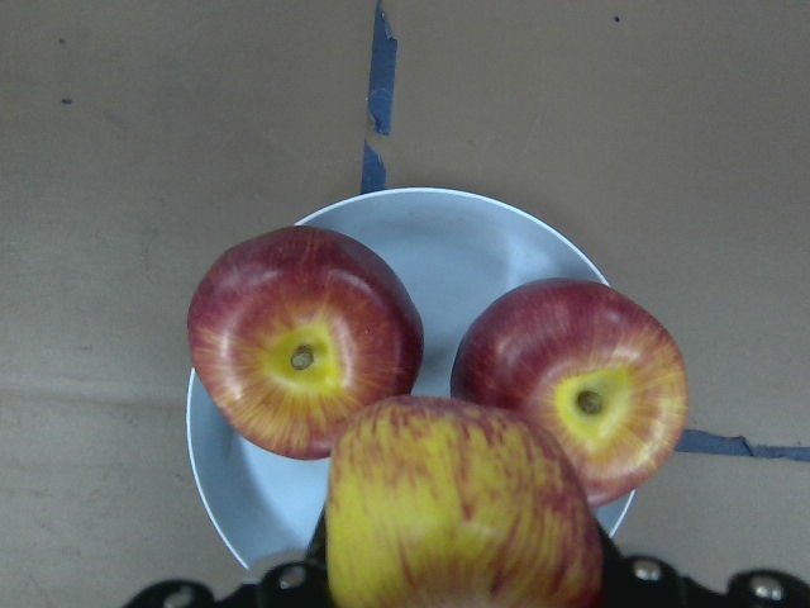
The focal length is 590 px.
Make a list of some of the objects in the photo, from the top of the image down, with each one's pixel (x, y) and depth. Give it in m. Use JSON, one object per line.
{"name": "blue tape", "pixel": [380, 98], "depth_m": 0.239}
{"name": "blue tape", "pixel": [373, 170], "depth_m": 0.241}
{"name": "light blue bowl", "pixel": [454, 253], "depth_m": 0.240}
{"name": "blue tape", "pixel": [695, 441], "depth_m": 0.256}

